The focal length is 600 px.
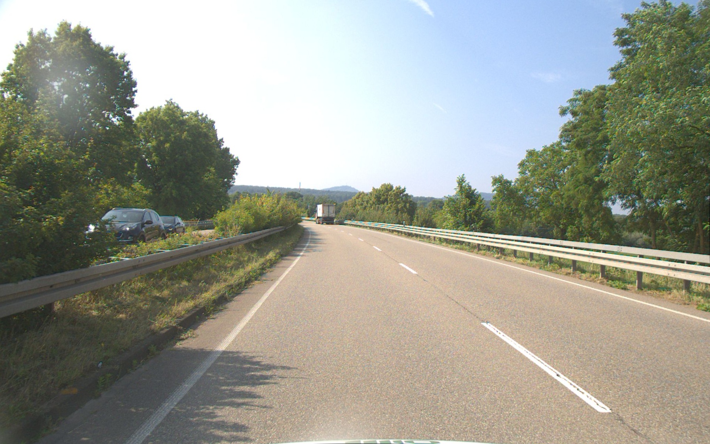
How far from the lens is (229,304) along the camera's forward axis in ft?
34.6

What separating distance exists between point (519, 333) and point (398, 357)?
2.28 meters

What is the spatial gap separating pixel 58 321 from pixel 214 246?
26.3ft

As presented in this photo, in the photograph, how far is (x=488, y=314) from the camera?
32.0 ft

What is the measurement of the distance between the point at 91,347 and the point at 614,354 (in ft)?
18.7

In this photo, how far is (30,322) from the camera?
657cm

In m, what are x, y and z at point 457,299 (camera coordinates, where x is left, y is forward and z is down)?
(-1.86, 11.48, 1.48)

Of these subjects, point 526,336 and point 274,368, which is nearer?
point 274,368

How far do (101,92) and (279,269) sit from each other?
3266cm

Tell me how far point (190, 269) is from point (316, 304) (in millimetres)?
3520

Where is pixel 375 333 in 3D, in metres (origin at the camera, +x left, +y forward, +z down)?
(-0.19, 8.07, 1.49)

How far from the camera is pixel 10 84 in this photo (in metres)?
42.2

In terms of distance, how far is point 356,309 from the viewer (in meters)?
10.1

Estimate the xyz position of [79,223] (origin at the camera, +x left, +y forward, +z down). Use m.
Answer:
(3.11, 6.59, 0.05)

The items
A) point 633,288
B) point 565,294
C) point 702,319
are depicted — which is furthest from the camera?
point 633,288

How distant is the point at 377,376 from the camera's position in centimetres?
584

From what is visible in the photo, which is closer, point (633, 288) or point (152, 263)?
point (152, 263)

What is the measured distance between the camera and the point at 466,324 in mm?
8773

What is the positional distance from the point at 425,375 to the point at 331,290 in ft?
22.4

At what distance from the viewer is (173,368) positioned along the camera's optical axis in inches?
243

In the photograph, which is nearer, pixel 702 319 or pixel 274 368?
pixel 274 368

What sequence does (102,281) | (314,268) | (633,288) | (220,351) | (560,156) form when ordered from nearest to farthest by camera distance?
(220,351), (102,281), (633,288), (314,268), (560,156)

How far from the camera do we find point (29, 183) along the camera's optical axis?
598 centimetres
